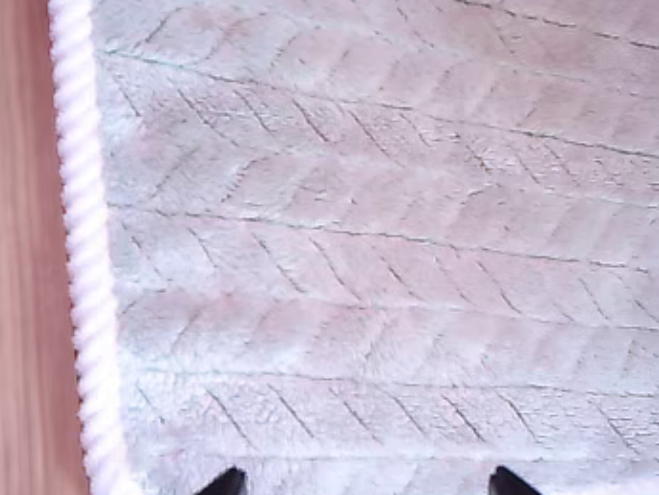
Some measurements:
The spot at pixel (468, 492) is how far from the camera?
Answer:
23.8 cm
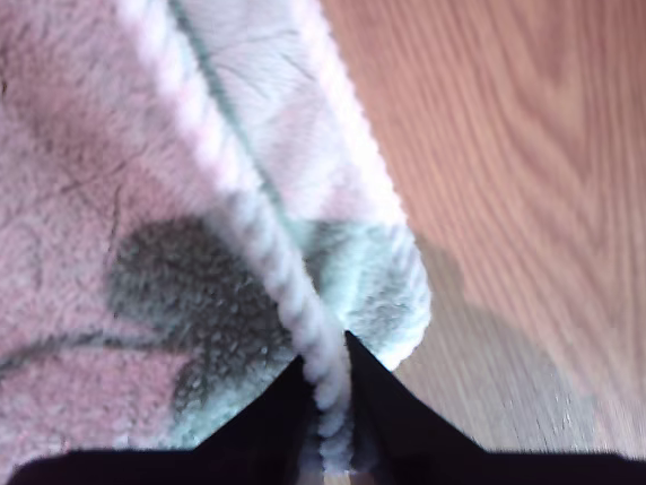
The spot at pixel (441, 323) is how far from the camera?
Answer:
16.9 cm
